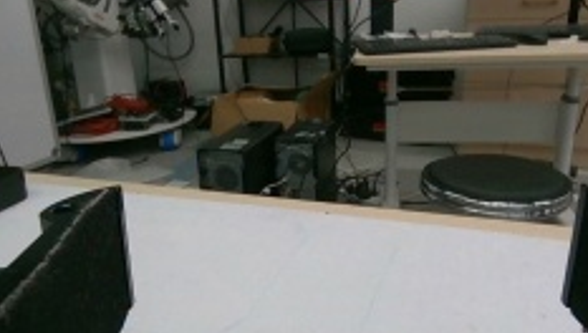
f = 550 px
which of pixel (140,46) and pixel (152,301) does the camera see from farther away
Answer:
pixel (140,46)
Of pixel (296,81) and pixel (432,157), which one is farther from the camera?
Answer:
pixel (296,81)
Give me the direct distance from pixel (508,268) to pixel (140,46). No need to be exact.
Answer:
3.6 m
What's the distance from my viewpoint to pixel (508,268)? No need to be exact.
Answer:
0.4 m
